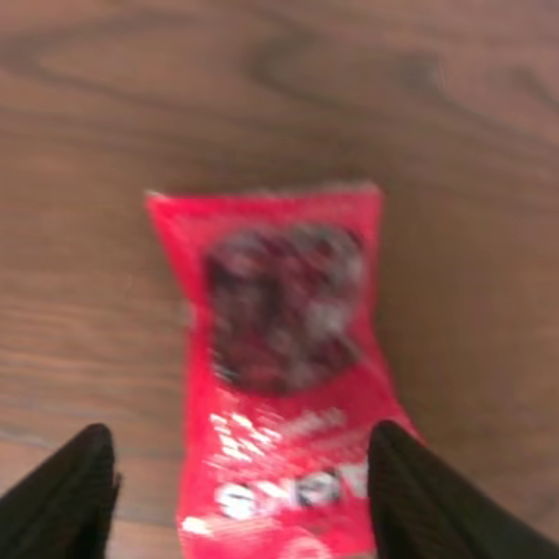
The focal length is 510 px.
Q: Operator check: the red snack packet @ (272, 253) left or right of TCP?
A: right
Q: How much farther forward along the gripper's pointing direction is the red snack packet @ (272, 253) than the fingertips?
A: 5.3 in
